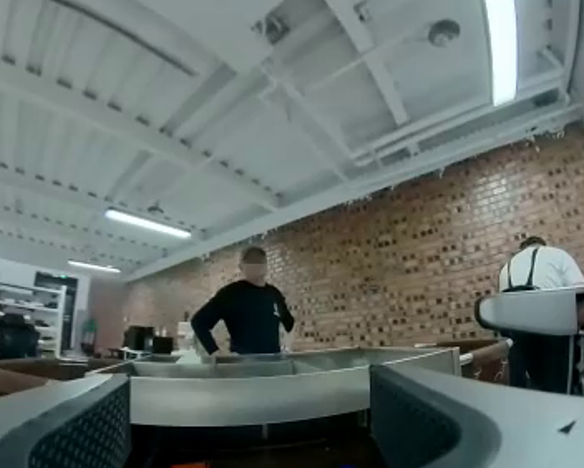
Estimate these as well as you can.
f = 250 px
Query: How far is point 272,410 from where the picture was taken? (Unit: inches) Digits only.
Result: 14.4
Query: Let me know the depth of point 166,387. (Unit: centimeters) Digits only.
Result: 33.2
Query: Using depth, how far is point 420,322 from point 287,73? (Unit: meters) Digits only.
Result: 2.251
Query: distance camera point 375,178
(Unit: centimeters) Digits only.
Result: 259.8
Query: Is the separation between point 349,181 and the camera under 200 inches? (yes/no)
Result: yes
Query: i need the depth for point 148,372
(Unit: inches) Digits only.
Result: 20.5
